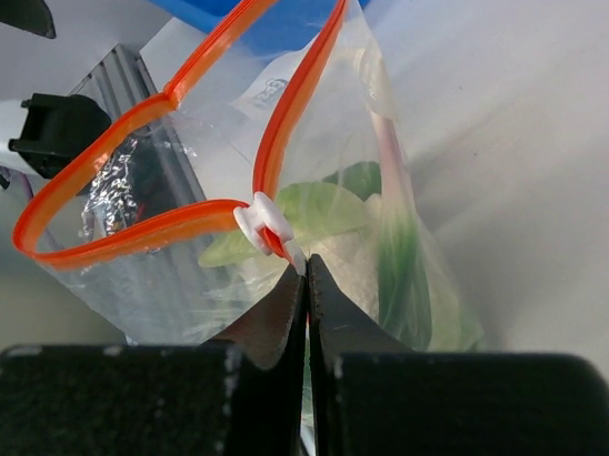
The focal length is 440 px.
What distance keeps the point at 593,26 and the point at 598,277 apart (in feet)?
0.667

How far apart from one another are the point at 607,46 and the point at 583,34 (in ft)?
0.068

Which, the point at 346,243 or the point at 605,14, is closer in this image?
the point at 346,243

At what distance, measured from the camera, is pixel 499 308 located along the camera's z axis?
305 mm

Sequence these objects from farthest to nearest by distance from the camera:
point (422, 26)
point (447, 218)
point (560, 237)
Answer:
1. point (422, 26)
2. point (447, 218)
3. point (560, 237)

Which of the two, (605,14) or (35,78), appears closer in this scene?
(605,14)

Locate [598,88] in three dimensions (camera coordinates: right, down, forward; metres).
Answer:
(0.220, -0.105, 0.323)

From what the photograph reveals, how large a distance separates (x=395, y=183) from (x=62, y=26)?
0.668 meters

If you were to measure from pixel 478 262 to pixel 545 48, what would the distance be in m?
0.188

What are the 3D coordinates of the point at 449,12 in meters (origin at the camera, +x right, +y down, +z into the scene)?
(0.137, -0.204, 0.411)

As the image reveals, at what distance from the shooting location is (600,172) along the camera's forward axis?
11.95 inches

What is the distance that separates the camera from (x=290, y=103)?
0.457ft

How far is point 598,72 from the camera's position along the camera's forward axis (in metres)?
0.327

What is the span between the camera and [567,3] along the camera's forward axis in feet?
1.170

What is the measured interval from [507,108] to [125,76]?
552 millimetres

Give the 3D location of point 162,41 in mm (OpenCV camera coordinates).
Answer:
(-210, -276, 648)

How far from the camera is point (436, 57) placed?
1.321 feet

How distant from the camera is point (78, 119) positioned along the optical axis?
1.436ft

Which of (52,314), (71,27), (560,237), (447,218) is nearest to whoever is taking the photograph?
(560,237)

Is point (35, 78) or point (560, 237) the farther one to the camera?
point (35, 78)

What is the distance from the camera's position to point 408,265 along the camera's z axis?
187mm

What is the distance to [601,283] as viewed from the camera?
28.0 cm

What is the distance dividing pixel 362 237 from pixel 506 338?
6.70 inches
